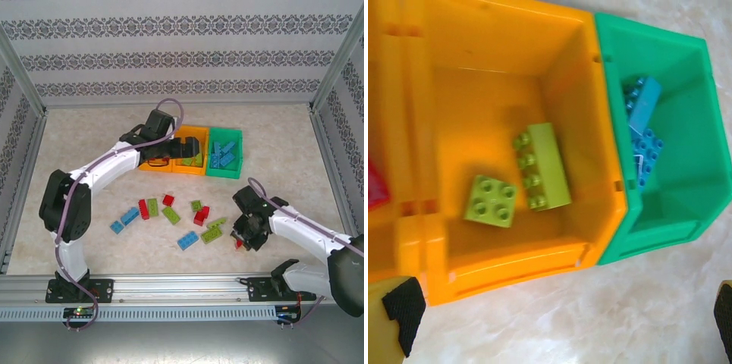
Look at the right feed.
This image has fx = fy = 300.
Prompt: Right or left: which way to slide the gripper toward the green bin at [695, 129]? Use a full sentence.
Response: In the photo, the green bin at [695, 129] is found to the right of the gripper.

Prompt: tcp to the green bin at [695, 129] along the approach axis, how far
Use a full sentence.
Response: In the pointing direction, the distance still to close between the jaws and the green bin at [695, 129] is 19.8 cm.

